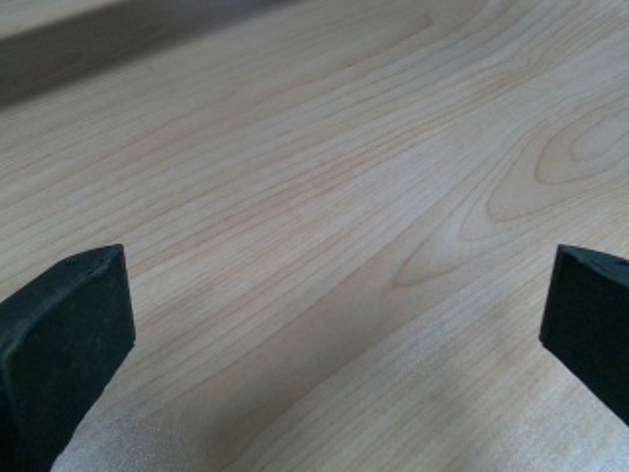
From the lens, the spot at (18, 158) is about 0.229 meters away.
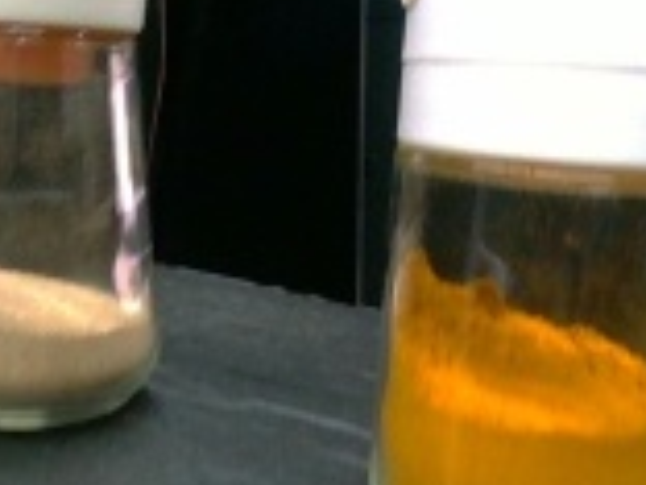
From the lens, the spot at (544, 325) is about 0.143 meters away.
